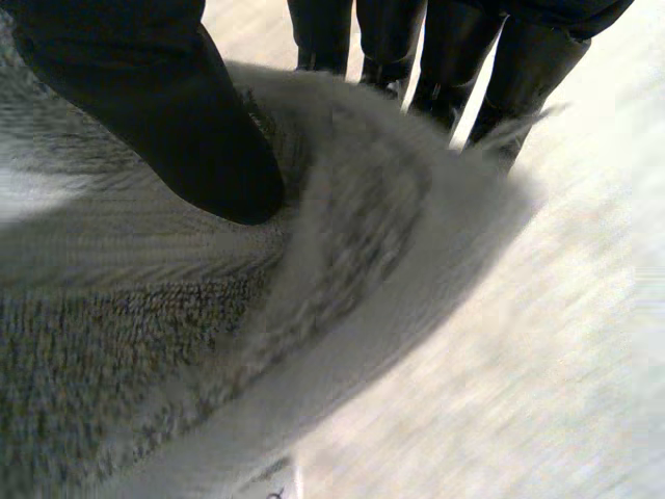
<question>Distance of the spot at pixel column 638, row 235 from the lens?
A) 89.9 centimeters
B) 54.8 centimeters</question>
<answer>B</answer>
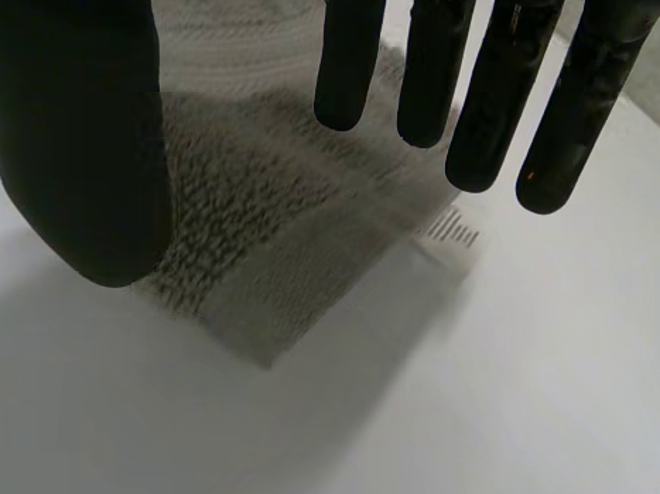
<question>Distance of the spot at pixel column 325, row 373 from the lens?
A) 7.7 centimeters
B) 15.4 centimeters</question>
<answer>B</answer>
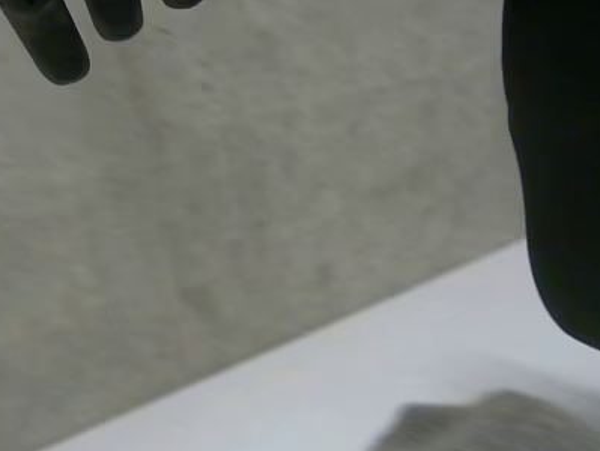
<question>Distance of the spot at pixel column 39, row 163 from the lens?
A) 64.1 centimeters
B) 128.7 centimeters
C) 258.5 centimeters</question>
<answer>A</answer>
